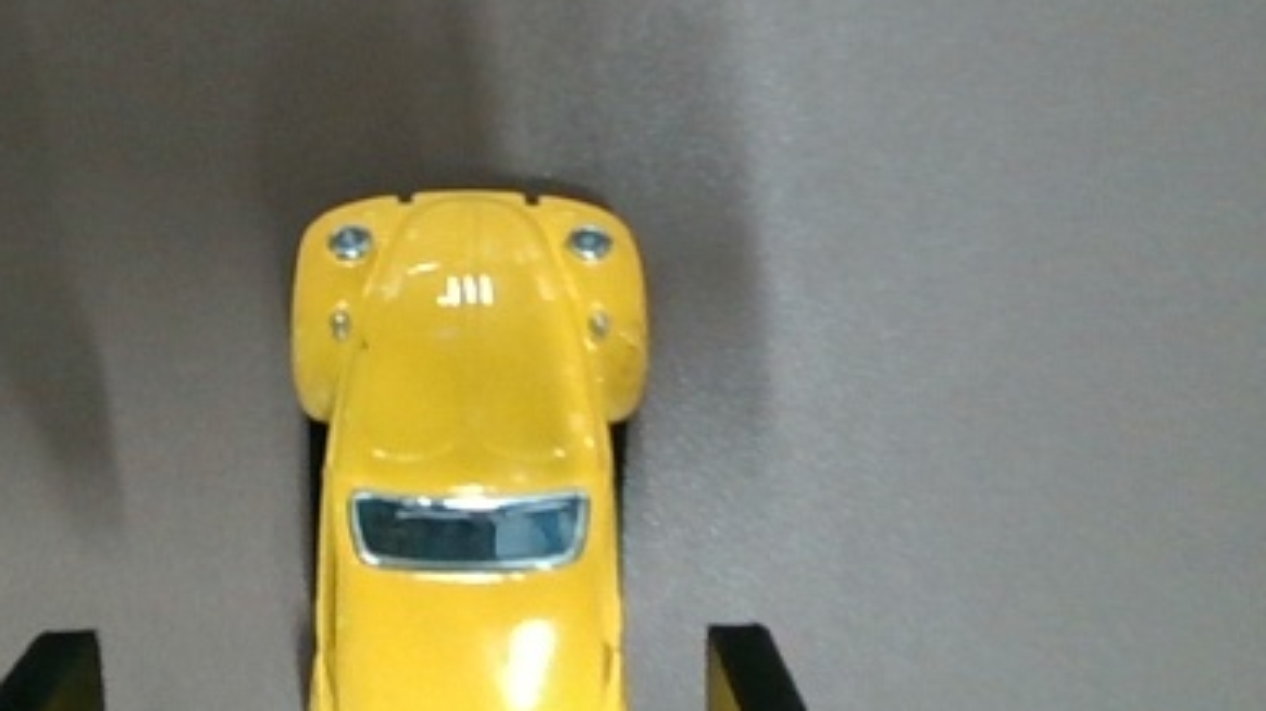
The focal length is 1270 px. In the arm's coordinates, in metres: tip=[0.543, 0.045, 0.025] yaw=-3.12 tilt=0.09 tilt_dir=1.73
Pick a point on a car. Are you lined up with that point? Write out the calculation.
Car: pixel (458, 546)
Spot straight below the gripper: (407, 663)
Offset right in the image ≈ 0.007 m
Offset up in the image ≈ 0.023 m
Image right, in the arm's axes = (cos(yaw), sin(yaw)) = (cos(-3.12), sin(-3.12)) = (-1.000, -0.022)
Image up, in the arm's axes = (-sin(yaw), cos(yaw)) = (0.022, -1.000)
Move = offset right × image right + offset up × image up = 0.007 × (-1.000, -0.022) + 0.023 × (0.022, -1.000) = (-0.006, -0.023) m
Target = tip + move = (0.543, 0.045) + (-0.006, -0.023) = (0.537, 0.022) m
Length of the move = √((-0.006)² + (-0.023)²) = 0.024 m
Lined up (within 0.02 m)? 0.024 ≥ 0.02, so no
